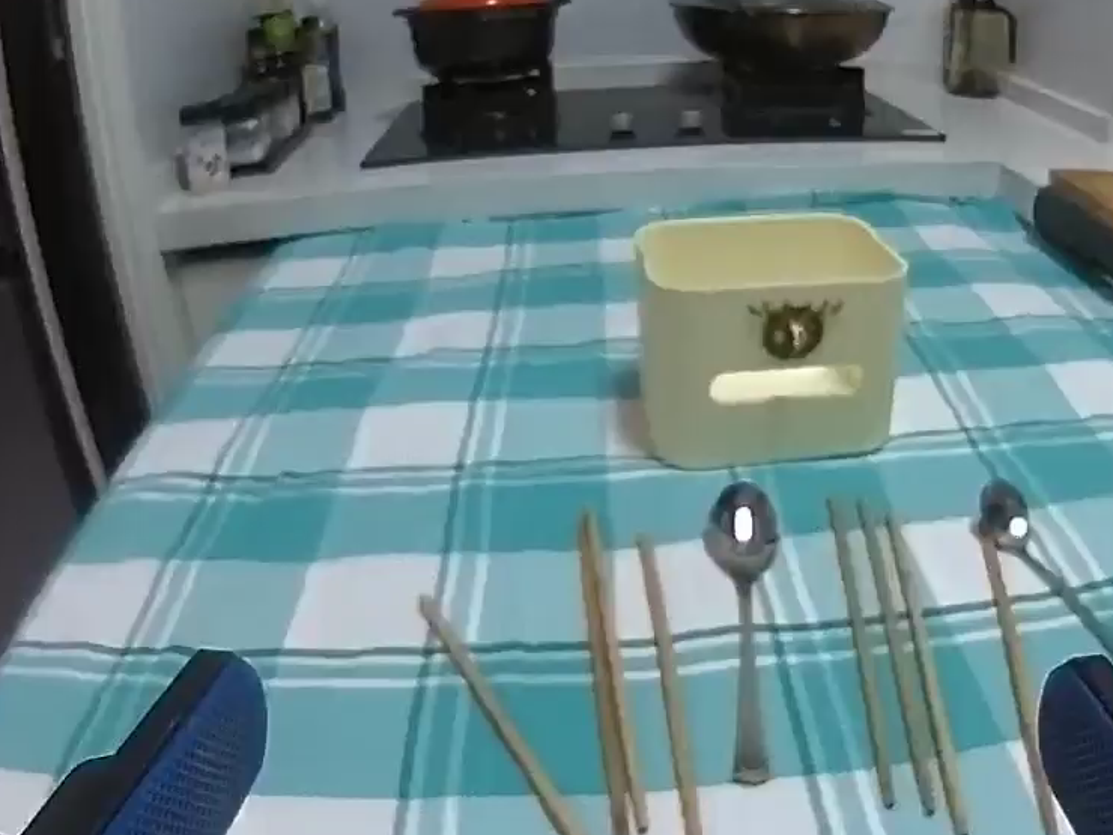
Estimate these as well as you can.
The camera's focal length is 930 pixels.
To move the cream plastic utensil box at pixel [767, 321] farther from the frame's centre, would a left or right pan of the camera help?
left
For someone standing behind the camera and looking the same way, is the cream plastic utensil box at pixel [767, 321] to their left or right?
right
